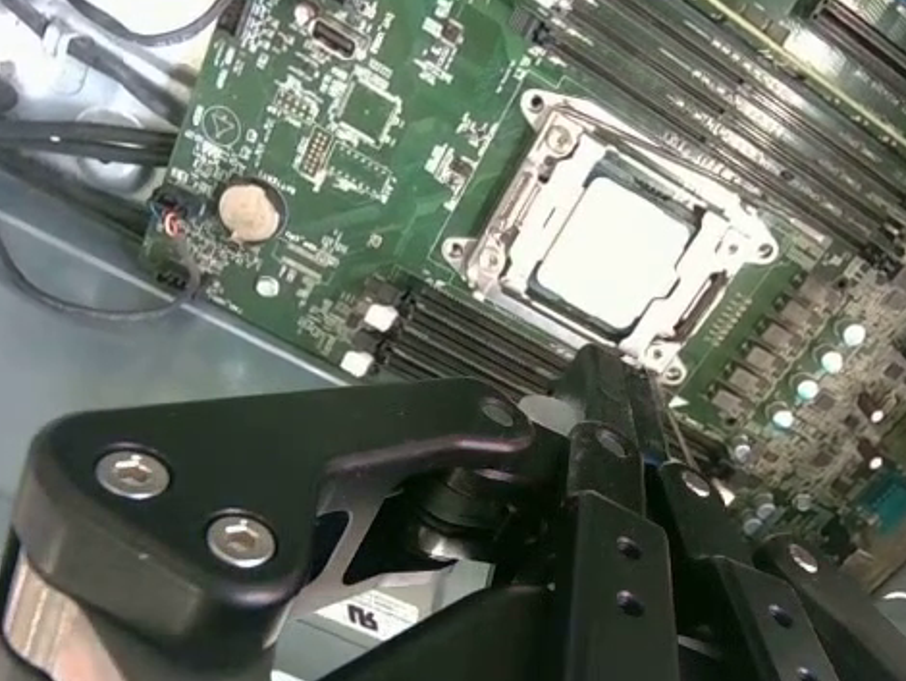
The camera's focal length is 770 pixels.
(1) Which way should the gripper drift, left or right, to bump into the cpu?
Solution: Right
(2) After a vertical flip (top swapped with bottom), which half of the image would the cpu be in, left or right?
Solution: Right
